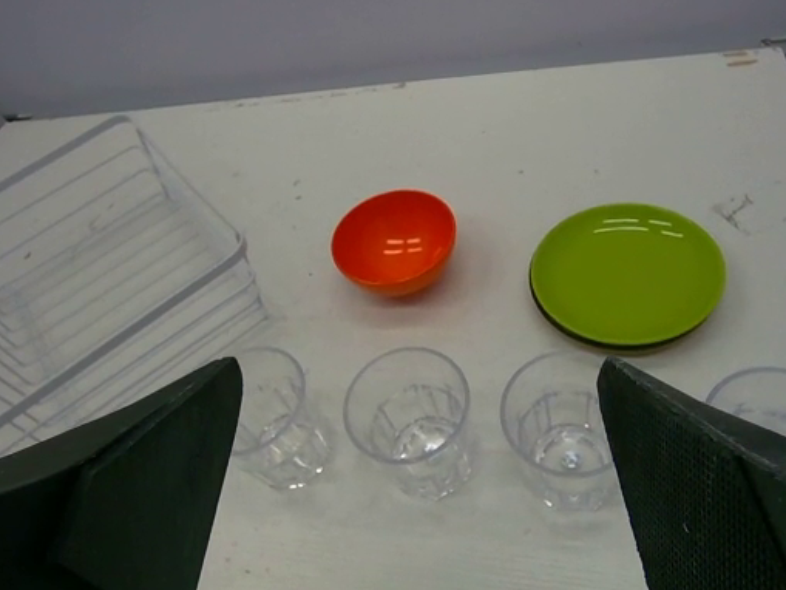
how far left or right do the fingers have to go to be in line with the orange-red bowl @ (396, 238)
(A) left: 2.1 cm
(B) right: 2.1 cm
(A)
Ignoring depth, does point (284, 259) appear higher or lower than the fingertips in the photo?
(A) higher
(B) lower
(A)
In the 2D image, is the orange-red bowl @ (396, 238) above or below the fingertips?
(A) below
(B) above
(B)
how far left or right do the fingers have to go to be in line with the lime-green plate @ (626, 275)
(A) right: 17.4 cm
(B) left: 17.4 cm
(A)
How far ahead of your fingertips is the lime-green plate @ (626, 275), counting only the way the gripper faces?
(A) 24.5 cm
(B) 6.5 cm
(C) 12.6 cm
(A)
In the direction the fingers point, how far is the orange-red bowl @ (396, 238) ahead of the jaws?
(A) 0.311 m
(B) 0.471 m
(A)
